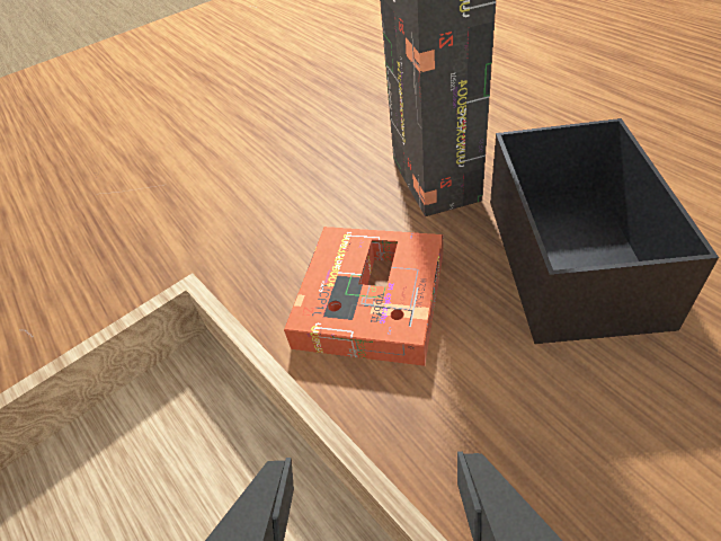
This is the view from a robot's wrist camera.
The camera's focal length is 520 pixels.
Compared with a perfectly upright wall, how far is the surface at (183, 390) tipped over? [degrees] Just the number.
90
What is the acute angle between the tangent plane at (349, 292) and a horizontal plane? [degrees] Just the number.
0
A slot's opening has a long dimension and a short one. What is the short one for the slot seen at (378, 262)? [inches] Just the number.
0.6
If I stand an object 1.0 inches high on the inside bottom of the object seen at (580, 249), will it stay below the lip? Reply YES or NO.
YES
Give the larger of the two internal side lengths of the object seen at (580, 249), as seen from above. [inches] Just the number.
3.8
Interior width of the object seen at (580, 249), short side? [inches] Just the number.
2.4
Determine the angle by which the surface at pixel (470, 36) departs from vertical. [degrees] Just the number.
0
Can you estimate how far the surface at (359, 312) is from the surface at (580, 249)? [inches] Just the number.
4.8
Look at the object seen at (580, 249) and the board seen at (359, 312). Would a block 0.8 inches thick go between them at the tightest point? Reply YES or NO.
YES
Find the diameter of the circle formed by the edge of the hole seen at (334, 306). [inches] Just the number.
0.3
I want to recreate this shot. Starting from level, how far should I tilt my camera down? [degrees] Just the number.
47
